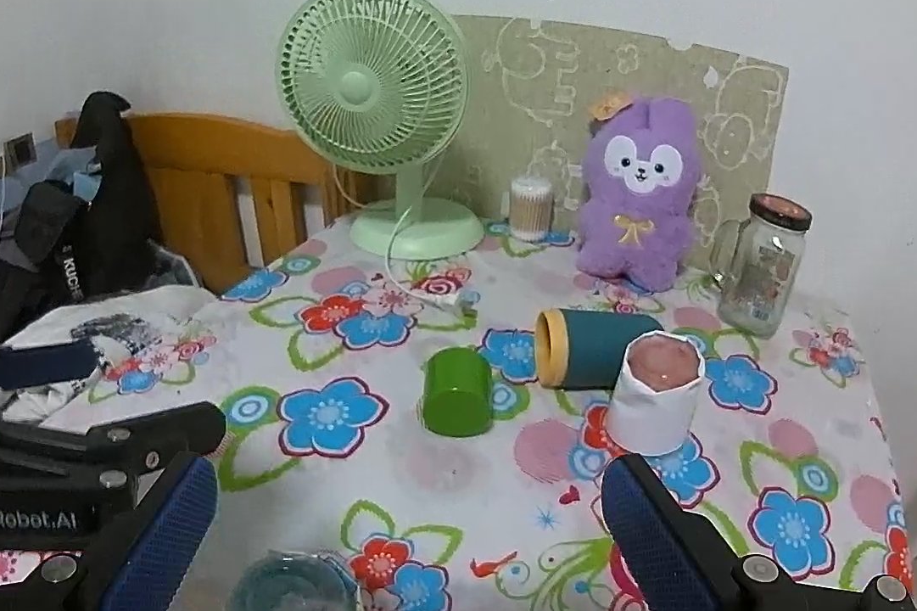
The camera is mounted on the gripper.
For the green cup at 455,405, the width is 4.8cm.
